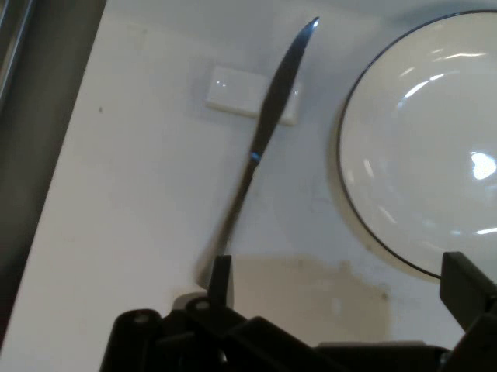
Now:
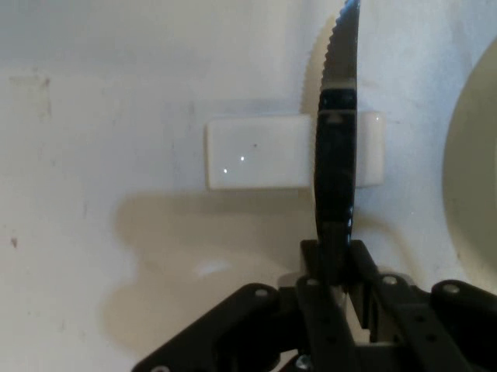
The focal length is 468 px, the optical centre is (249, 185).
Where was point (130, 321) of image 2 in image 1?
[145, 166]
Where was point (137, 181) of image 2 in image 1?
[171, 92]
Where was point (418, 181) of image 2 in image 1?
[316, 129]
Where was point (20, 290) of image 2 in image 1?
[95, 134]
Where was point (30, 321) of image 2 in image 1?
[95, 152]
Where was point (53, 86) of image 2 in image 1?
[147, 34]
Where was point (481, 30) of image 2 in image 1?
[370, 56]
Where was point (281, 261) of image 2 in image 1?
[232, 154]
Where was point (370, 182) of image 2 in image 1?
[286, 117]
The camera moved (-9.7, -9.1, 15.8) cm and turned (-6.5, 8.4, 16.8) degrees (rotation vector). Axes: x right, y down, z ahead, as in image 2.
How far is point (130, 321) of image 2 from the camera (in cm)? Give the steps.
In image 1: (145, 166)
Lens distortion: small
Without the rotation = (145, 166) rotated by (6.5, -8.4, -16.8) degrees = (61, 154)
Parallax in y = 154 − 321 = -167 px
Pixels from centre = 154 − 185 = -31 px
Depth = (focal length × move down − pixels from centre × move ahead) / parallax = (468 × (-9.1) − (-31) × 15.8) / (-167) = (-4258.8 − (-489.8)) / (-167) = -3769 / (-167) = 22.6 cm
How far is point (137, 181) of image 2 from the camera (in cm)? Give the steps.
In image 1: (171, 92)
Lens distortion: small
Without the rotation = (171, 92) rotated by (6.5, -8.4, -16.8) degrees = (62, 70)
Parallax in y = 70 − 181 = -111 px
Pixels from centre = 70 − 185 = -115 px
Depth = (focal length × move down − pixels from centre × move ahead) / parallax = (468 × (-9.1) − (-115) × 15.8) / (-111) = (-4258.8 − (-1817)) / (-111) = -2441.8 / (-111) = 22.0 cm
